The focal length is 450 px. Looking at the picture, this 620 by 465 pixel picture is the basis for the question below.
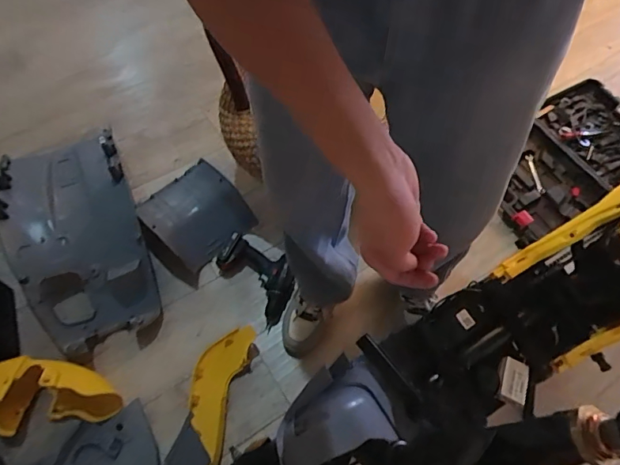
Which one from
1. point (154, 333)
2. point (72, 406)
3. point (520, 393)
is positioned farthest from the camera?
point (154, 333)

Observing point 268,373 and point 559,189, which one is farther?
point 559,189

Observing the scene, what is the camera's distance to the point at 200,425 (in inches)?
39.63

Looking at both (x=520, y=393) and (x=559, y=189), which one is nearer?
(x=520, y=393)

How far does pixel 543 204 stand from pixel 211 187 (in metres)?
0.986

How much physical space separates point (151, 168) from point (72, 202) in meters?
0.251

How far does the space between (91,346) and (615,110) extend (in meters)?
1.735

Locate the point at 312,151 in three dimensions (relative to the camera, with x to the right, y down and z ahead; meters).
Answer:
(0.006, -0.136, 0.756)

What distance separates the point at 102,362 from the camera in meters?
1.103

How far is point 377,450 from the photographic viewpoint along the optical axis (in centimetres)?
53.3

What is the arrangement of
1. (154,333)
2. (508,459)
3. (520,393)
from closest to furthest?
1. (508,459)
2. (520,393)
3. (154,333)

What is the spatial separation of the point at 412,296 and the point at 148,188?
2.699 feet

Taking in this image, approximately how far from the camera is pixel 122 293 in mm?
1110

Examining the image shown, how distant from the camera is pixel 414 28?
0.527 m

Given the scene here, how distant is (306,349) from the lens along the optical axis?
1134mm

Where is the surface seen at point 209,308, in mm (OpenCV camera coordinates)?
(-259, 200, 1183)

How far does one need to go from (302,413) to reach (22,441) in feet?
2.499

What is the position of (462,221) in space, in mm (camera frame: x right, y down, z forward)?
(247, -18, 711)

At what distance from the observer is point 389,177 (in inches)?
14.49

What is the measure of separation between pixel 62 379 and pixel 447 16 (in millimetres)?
1030

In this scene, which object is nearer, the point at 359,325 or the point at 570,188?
the point at 359,325

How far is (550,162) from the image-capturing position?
4.551ft

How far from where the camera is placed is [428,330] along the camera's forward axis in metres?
0.900
